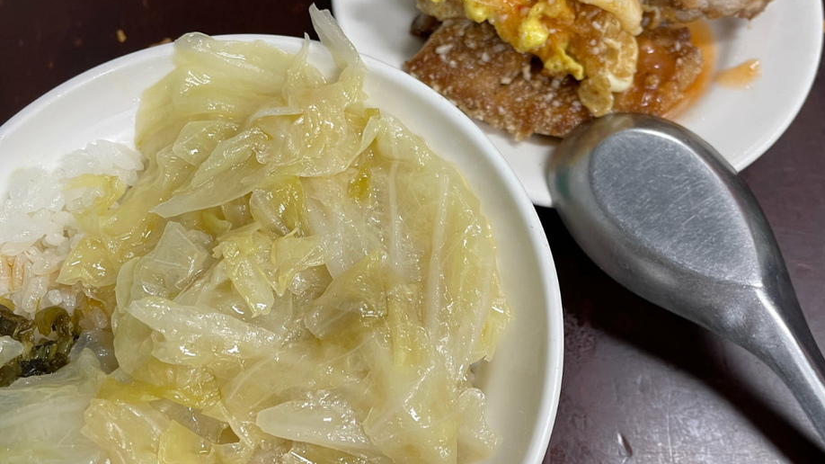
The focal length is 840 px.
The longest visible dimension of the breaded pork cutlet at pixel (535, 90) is 93 mm.
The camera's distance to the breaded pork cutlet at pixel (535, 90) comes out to 273 mm.
